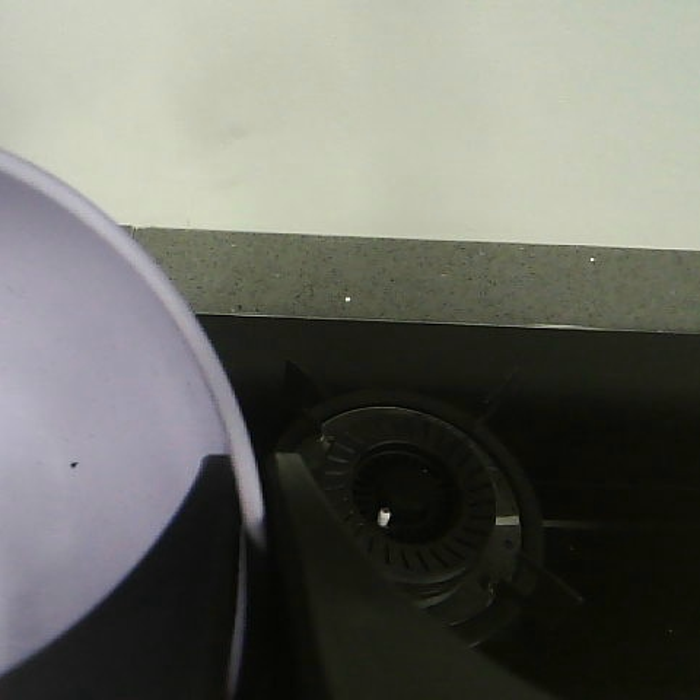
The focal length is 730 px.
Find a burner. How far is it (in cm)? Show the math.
Location: (432, 496)
Edge pixels: (340, 397), (523, 597)
Size in pixels = √((523 - 340)² + (597 - 397)²) = 271 px
Real size ≈ 16.8 cm
Distance from the camera = focal length · real size / size in pixels = 730 · 16.8 / 271 = 45.3 cm
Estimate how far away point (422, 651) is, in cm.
6.7
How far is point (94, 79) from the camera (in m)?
0.54
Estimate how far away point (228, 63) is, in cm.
52.9
